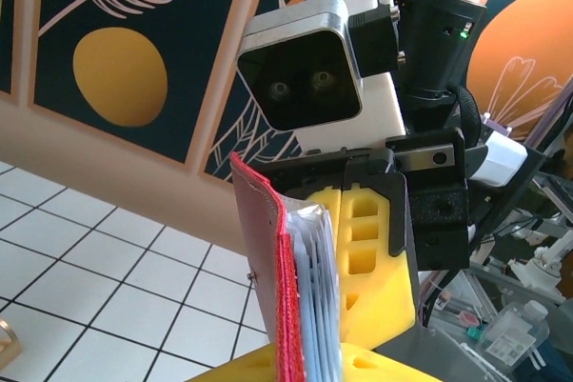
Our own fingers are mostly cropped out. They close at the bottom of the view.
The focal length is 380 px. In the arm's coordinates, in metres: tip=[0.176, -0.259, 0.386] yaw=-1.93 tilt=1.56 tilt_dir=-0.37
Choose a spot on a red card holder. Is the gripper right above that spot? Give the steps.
Red card holder: pixel (284, 311)
Spot straight below the gripper: (308, 364)
Offset right in the image: about -0.013 m
Offset up in the image: about -0.007 m (measured in the arm's xy plane; from this camera angle, the point appears above the landing spot)
Image right, in the arm's axes = (cos(yaw), sin(yaw)) = (cos(-1.93), sin(-1.93)) = (-0.352, -0.936)
Image up, in the arm's axes = (-sin(yaw), cos(yaw)) = (0.936, -0.352)
Move = offset right * image right + offset up * image up = -0.013 * (-0.352, -0.936) + (-0.007) * (0.936, -0.352) = (-0.002, 0.015) m
Goal = tip + move = (0.176, -0.259) + (-0.002, 0.015) = (0.174, -0.244) m
Length of the move = sqrt((-0.002)^2 + 0.015^2) = 0.015 m
Lined up (within 0.02 m)? 0.015 < 0.02, so yes
